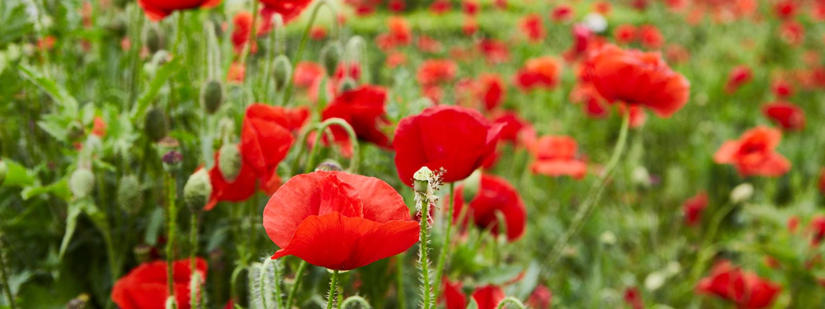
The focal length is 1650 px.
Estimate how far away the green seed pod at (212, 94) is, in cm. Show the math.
Edge pixels: (215, 79), (208, 113)
Physical span ≈ 2.1 cm
Span in pixels = sqrt((215 - 208)^2 + (113 - 79)^2) = 35 px
Depth = focal length * physical span / span in pixels = 1650 * 2.1 / 35 = 99.0 cm
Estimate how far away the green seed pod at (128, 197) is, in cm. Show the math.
Edge pixels: (130, 174), (129, 214)
Physical span ≈ 2.4 cm
Span in pixels = sqrt((130 - 129)^2 + (214 - 174)^2) = 40 px
Depth = focal length * physical span / span in pixels = 1650 * 2.4 / 40 = 99.0 cm
